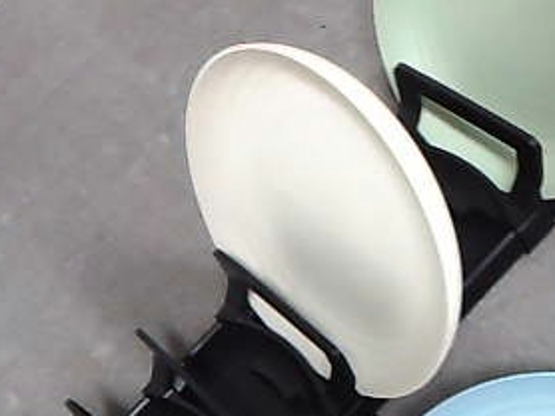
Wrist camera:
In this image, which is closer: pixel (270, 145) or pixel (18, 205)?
Pixel (270, 145).
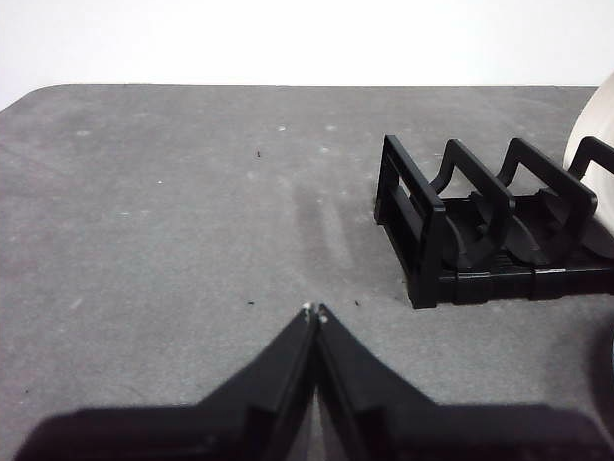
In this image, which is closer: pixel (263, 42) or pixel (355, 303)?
Pixel (355, 303).
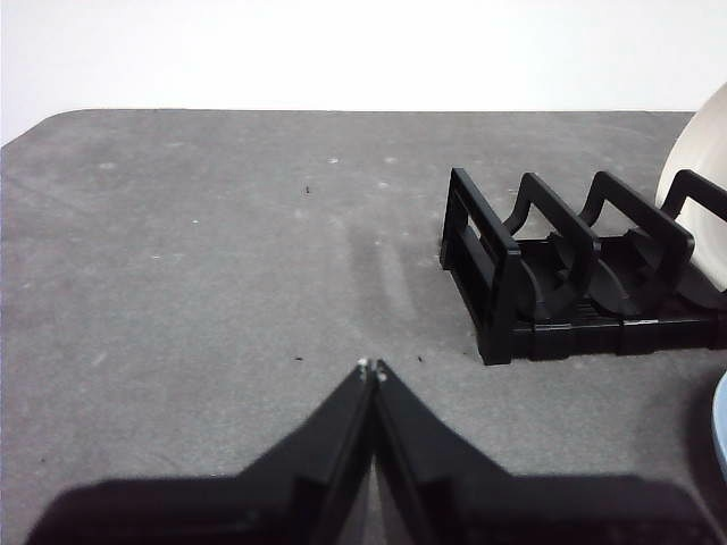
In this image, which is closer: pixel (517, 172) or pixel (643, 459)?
Pixel (643, 459).
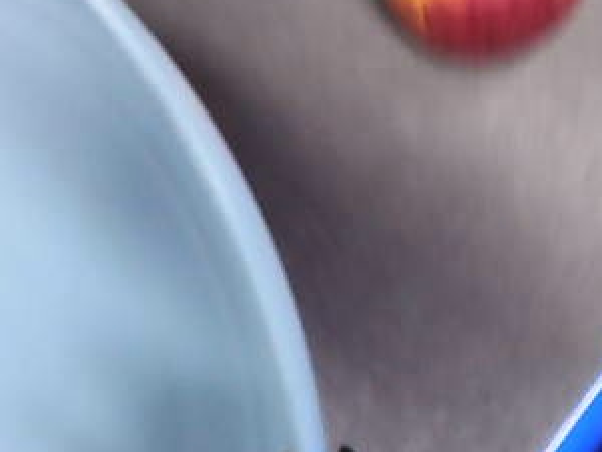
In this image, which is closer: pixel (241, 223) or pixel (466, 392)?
Pixel (241, 223).
